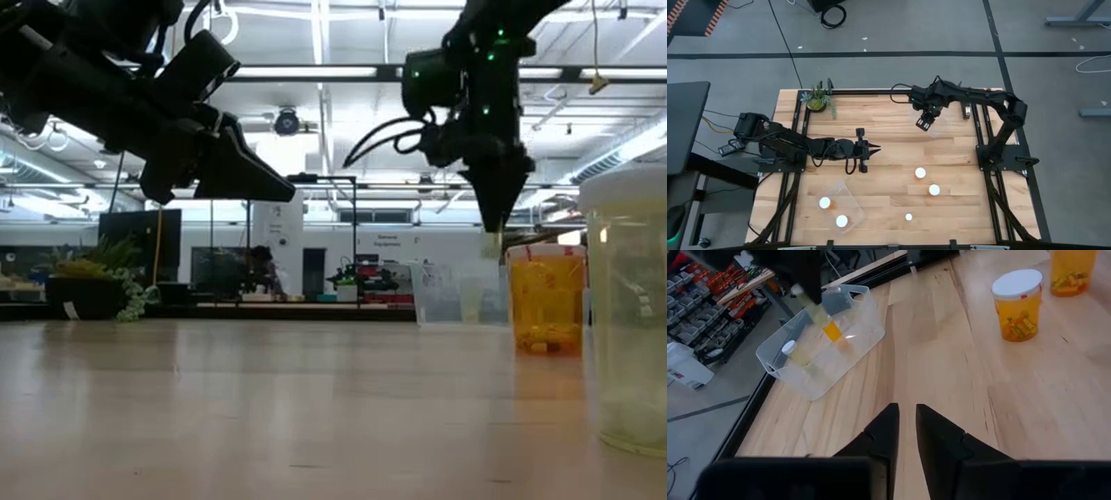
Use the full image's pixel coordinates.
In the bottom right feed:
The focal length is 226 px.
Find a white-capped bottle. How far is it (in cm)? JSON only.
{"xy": [1019, 303], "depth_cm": 22.3}
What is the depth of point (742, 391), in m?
2.549
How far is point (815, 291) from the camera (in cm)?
28.8
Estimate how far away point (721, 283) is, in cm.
369.3
